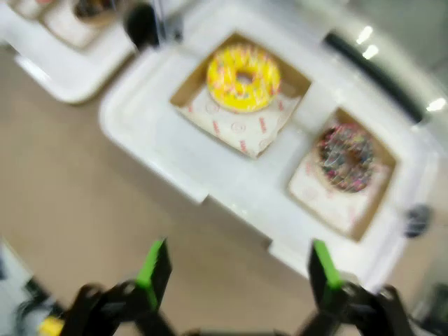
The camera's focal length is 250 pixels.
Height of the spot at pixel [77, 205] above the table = 0.0 cm
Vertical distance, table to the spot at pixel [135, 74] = 2.3 cm
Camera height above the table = 31.9 cm
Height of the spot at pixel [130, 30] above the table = 4.9 cm
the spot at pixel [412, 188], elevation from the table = 2.0 cm
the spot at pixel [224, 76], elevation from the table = 3.6 cm
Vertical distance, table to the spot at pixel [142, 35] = 4.0 cm
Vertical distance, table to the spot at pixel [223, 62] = 3.4 cm
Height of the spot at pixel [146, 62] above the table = 2.3 cm
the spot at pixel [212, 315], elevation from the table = 0.0 cm
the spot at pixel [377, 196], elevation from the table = 2.1 cm
